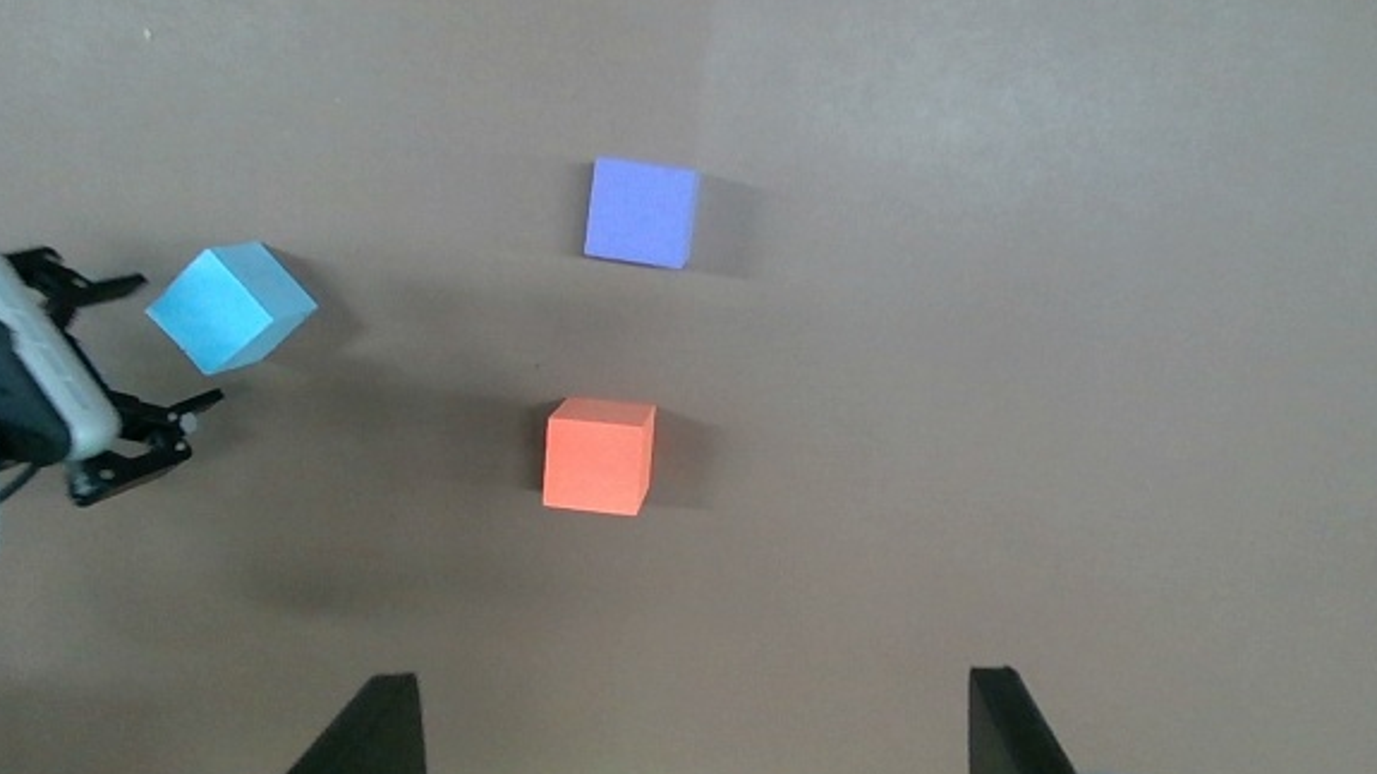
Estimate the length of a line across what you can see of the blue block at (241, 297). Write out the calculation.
True span ≈ 8.0 cm
Edges: (184, 352), (278, 263)
Span in the image = √((278 − 184)² + (352 − 263)²) = 129 px
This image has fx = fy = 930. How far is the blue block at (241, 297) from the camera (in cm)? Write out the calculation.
Depth = focal length × true span ÷ span in the image = 930 × 8.0 ÷ 129 = 57.7 cm
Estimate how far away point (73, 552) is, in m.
0.689
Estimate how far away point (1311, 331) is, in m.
0.627
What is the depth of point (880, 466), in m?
0.656
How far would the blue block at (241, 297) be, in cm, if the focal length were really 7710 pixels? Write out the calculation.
Depth = focal length × true span ÷ span in the image = 7710 × 8.0 ÷ 129 = 478.1 cm
